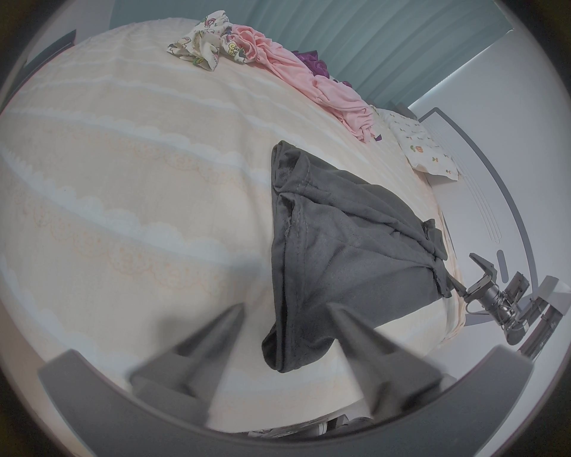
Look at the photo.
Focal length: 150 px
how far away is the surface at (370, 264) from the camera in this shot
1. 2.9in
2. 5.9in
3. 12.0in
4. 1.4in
2

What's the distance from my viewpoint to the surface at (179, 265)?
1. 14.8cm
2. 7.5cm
2

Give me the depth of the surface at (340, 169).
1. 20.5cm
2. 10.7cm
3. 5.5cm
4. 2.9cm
1

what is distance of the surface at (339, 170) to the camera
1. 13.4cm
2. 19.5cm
2

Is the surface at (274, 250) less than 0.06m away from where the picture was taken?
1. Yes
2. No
2

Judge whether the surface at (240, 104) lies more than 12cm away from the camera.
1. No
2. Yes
2

